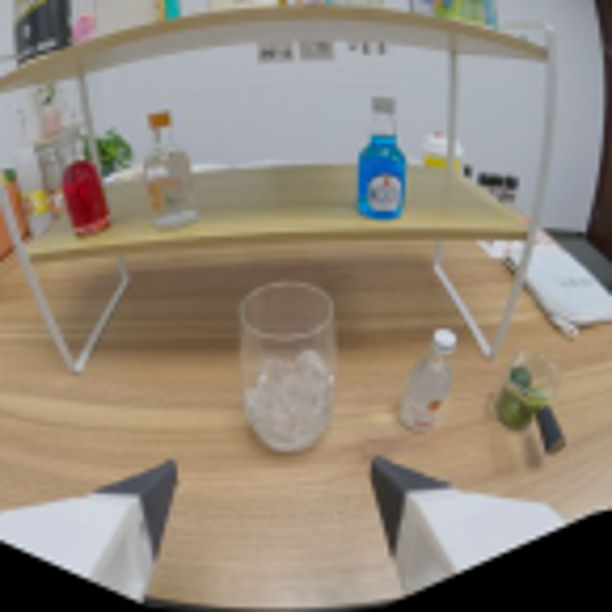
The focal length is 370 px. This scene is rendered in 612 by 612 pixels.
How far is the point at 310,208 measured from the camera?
316mm

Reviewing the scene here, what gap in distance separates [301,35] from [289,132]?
69.04 inches

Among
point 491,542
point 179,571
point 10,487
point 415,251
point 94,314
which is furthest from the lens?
point 415,251

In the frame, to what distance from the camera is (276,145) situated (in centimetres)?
193.5

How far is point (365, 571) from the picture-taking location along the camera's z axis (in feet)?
0.690

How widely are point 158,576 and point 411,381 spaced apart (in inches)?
9.98

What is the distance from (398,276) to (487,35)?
1.202 ft

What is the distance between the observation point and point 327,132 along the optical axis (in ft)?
6.262

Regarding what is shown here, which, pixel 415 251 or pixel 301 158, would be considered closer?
pixel 415 251

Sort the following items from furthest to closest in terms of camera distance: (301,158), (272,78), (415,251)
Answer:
(301,158)
(272,78)
(415,251)

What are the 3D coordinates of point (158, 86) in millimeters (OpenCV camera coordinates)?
(-788, -1215, 1654)

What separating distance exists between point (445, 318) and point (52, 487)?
1.538 ft

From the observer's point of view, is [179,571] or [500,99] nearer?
[179,571]

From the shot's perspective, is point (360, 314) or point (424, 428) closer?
point (424, 428)

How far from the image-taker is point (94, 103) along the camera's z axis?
1589 millimetres

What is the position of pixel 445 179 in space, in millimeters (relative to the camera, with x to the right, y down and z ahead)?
(170, -148, 402)

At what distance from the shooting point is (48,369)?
0.361 metres

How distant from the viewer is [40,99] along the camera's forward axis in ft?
3.298

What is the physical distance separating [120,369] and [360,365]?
26.4cm

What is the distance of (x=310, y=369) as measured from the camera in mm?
233

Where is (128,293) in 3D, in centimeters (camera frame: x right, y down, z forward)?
(-25.7, -1.7, 49.4)

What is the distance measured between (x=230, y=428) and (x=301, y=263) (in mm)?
300

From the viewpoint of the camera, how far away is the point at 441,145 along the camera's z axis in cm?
67.0
